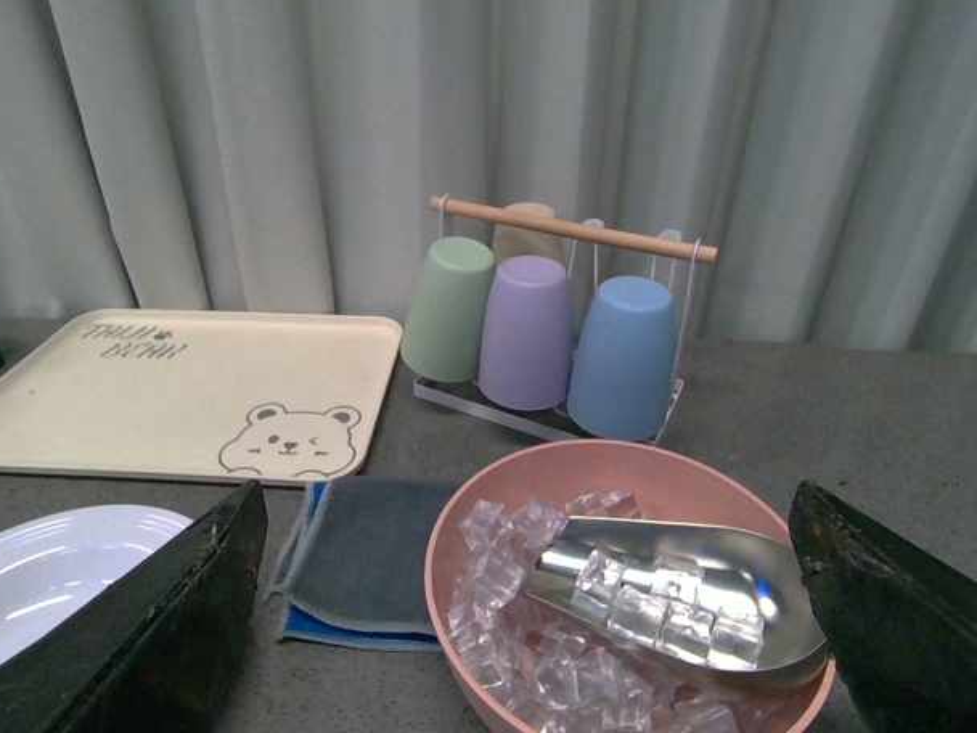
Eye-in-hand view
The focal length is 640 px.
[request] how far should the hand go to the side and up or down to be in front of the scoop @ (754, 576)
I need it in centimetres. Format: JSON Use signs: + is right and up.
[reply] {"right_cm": 13.5, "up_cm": -18.2}
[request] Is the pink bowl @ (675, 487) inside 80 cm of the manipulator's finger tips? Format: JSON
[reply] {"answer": true}
